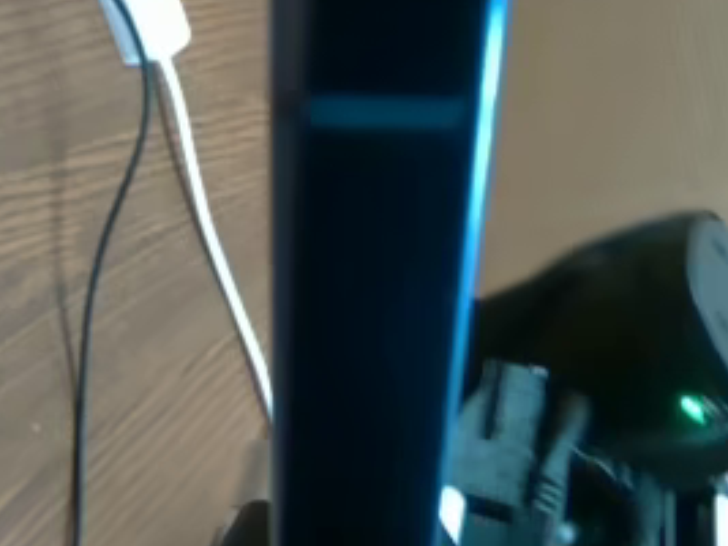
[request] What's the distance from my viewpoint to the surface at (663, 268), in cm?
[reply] ~22.5 centimeters.
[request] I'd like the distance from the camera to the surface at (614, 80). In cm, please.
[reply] ~92.6 centimeters.
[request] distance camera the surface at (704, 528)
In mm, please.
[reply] ~304 millimeters.
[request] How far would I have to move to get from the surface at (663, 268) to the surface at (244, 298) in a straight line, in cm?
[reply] ~50.4 centimeters.
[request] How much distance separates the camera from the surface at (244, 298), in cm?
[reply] ~69.9 centimeters.
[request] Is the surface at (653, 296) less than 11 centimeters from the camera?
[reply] No.
